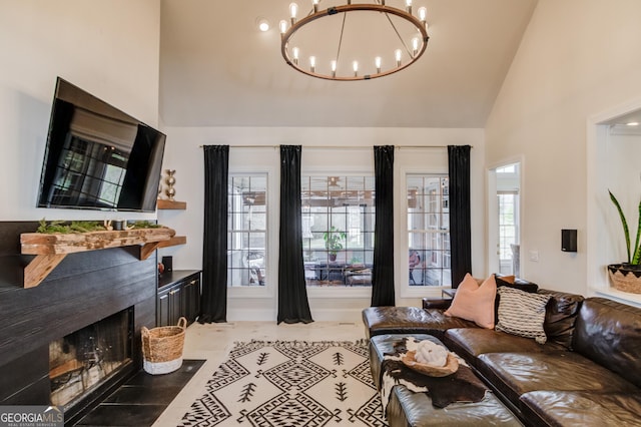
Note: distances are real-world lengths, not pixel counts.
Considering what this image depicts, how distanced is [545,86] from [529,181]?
1.03 meters

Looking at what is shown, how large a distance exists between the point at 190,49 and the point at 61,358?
3316 mm

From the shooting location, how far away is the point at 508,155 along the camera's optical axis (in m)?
4.22

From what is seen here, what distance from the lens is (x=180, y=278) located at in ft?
13.7

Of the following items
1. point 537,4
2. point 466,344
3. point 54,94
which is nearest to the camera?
point 54,94

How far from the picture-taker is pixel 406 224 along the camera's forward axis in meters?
4.89

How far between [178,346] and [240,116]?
311 centimetres

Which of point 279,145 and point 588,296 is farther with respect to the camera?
point 279,145

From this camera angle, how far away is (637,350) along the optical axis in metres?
2.15

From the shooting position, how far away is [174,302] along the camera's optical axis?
400cm

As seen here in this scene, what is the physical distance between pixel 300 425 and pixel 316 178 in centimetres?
333

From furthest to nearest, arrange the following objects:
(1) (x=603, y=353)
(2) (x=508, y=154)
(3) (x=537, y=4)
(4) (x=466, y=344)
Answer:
(2) (x=508, y=154), (3) (x=537, y=4), (4) (x=466, y=344), (1) (x=603, y=353)

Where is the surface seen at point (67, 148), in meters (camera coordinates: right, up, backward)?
(-1.58, 0.40, -2.03)

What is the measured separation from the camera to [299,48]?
387cm

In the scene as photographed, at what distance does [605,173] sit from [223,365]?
4.00m

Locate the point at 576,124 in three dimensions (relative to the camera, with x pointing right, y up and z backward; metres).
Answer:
(2.42, 0.84, -3.09)

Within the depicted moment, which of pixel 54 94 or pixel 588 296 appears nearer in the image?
pixel 54 94

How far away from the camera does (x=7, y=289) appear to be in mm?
1809

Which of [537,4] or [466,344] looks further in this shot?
[537,4]

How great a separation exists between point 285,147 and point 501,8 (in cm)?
302

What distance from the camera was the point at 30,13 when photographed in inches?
78.2

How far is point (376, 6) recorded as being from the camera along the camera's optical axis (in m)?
1.98

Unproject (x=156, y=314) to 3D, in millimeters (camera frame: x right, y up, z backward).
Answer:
(-1778, -1093, -3545)
